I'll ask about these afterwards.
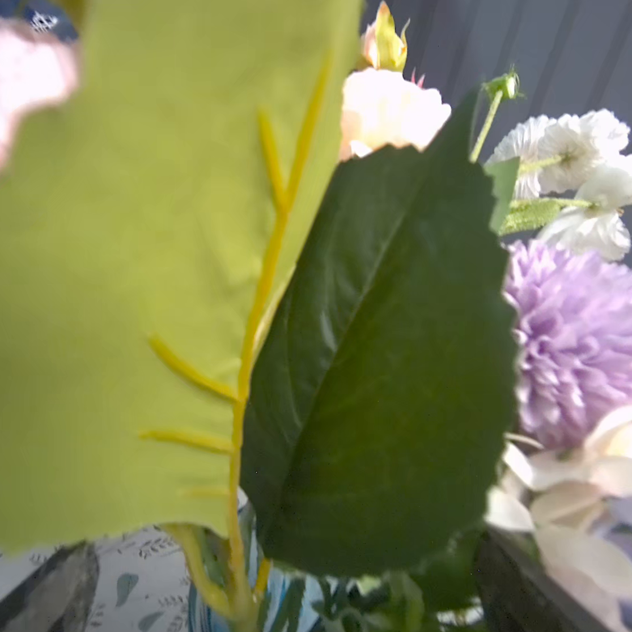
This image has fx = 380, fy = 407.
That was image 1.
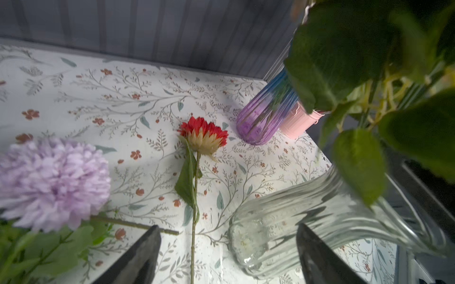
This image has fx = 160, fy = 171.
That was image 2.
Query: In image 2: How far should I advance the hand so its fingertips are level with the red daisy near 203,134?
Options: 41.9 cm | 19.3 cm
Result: 19.3 cm
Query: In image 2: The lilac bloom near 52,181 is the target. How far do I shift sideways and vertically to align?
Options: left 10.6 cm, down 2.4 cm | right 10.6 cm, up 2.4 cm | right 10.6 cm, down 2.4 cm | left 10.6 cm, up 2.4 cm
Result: left 10.6 cm, up 2.4 cm
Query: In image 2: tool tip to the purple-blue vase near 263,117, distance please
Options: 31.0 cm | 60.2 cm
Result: 31.0 cm
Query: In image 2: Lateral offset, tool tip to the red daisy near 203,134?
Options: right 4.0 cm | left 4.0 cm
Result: left 4.0 cm
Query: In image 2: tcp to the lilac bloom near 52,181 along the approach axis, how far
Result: 1.6 cm.
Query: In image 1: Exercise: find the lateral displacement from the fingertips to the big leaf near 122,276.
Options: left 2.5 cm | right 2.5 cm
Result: left 2.5 cm
